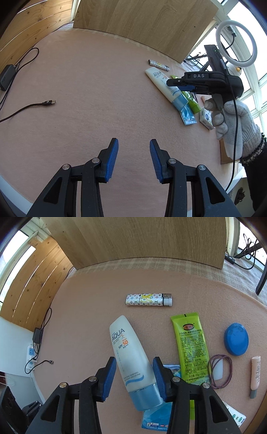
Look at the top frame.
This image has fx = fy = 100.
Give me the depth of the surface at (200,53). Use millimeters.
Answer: 420 mm.
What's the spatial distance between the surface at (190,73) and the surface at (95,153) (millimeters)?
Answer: About 223 mm, straight-line.
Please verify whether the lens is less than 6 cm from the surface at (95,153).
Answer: nope
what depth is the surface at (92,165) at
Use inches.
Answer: It's roughly 2.7 in from the lens.
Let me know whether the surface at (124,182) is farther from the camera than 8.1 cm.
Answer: yep
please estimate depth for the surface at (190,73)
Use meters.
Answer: Around 0.164 m.
